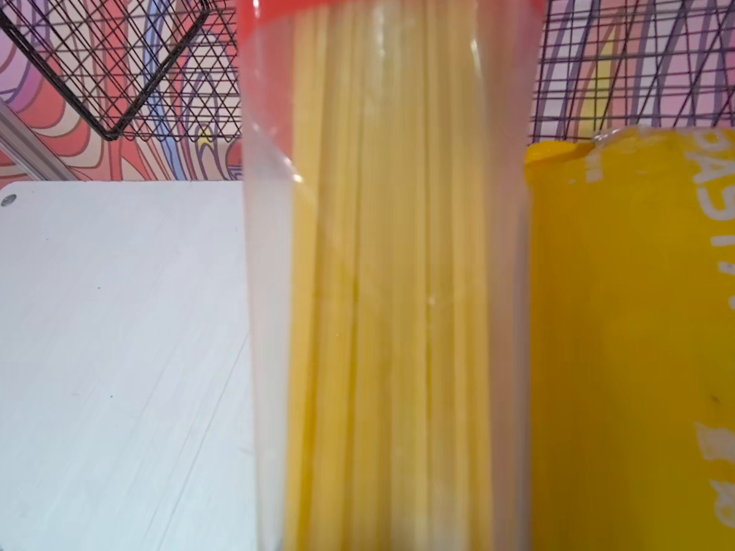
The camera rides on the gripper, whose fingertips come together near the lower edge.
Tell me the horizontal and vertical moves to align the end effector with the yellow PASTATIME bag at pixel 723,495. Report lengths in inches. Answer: 3.2 inches to the right and 0.3 inches up in the end effector's frame.
